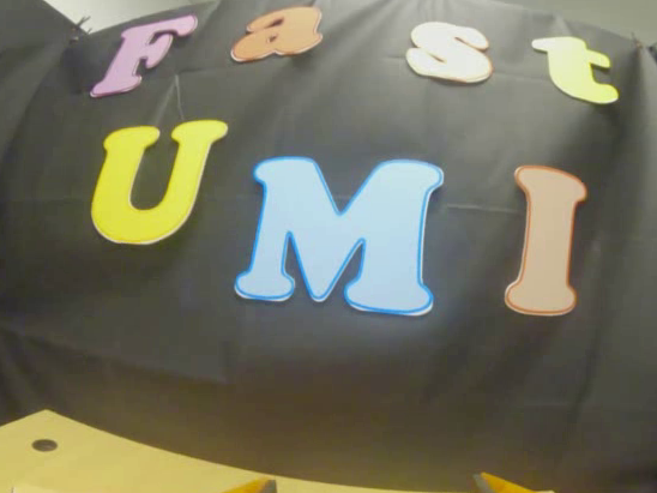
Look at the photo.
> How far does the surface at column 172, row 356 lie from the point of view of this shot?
About 24.9 inches
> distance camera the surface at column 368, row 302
About 24.2 inches
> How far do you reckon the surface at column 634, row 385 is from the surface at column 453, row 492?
About 16.1 inches
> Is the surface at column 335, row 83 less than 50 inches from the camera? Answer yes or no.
Yes
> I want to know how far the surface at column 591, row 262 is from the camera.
About 22.5 inches
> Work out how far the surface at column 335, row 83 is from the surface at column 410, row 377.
About 26.2 inches
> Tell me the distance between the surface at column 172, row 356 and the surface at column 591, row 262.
About 31.0 inches
